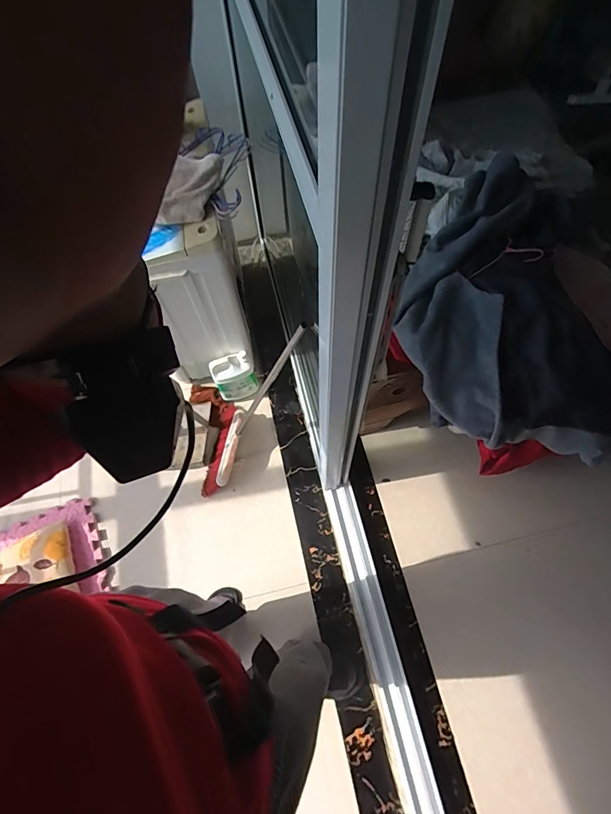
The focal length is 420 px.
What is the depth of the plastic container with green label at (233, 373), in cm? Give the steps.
Endpoints: (227, 355), (244, 401)
True size ≈ 18.3 cm
Apparent size = sqrt((244 - 227)^2 + (401 - 355)^2) = 49 px
Distance from the camera = focal length * true size / apparent size = 420 * 18.3 / 49 = 156.9 cm
